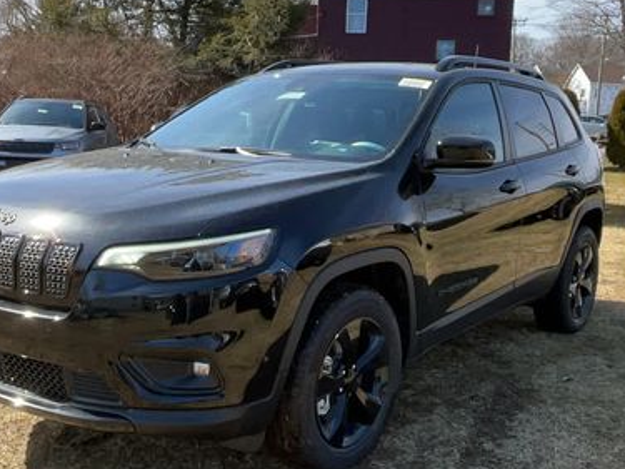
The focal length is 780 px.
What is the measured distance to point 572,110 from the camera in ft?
19.1

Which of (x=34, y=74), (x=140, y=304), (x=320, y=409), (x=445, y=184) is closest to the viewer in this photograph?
(x=140, y=304)

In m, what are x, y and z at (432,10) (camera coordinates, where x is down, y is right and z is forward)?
(-9.84, 5.29, 34.97)

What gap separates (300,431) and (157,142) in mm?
1917

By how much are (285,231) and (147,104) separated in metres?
17.6

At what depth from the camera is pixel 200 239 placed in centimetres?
269

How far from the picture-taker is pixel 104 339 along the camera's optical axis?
2.63m

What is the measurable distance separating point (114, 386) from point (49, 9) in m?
29.0

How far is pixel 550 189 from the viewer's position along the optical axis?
4.95 metres

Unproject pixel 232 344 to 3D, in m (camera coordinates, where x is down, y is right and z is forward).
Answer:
(0.38, -0.28, 2.70)

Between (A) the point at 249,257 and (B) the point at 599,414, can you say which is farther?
(B) the point at 599,414

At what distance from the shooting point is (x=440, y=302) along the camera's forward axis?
3840 mm

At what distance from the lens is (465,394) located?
437cm

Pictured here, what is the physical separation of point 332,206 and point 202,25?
2931cm

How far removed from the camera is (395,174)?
139 inches

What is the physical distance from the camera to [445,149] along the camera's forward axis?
3.60 m

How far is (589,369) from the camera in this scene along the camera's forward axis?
4.89 m

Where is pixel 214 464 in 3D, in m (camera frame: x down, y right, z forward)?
(1.01, -0.43, 3.37)

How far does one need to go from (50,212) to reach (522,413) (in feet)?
8.74

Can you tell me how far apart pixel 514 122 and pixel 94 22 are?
26.6m

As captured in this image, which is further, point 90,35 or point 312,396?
point 90,35

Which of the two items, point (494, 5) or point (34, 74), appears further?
point (494, 5)

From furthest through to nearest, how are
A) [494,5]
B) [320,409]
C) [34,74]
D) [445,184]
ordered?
[494,5] > [34,74] > [445,184] > [320,409]
